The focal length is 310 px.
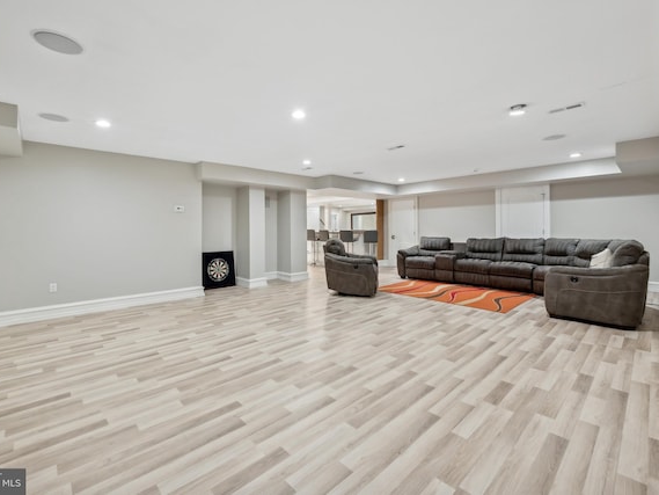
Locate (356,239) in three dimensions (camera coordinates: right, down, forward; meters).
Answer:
(0.98, -0.30, 11.77)

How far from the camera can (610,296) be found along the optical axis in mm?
3848

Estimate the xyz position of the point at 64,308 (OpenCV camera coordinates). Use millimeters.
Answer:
(-3887, 900, 4322)

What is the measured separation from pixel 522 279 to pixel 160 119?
6493mm

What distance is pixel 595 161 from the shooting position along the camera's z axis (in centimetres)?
587

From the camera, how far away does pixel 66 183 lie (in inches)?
172

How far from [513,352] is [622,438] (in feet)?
4.11

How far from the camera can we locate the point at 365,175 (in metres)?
7.39

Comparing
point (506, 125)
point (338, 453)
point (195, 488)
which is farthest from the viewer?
point (506, 125)

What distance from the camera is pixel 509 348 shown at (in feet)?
10.6

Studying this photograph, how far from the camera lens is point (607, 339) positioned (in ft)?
11.6

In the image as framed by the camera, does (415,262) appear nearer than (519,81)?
No

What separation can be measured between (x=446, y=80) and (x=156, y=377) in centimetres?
358

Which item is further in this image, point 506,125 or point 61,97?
point 506,125

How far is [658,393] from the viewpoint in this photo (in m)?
2.37

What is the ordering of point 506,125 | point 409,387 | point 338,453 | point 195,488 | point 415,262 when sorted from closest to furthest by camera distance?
1. point 195,488
2. point 338,453
3. point 409,387
4. point 506,125
5. point 415,262

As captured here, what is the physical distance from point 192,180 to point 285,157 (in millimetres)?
1873

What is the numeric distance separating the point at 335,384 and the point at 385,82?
262cm

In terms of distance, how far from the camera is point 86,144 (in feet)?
14.2

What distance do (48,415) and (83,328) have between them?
2.18 m

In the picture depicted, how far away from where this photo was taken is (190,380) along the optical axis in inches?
97.6

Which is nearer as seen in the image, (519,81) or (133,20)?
(133,20)

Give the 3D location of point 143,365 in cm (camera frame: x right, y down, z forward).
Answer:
(-172, 108, 274)
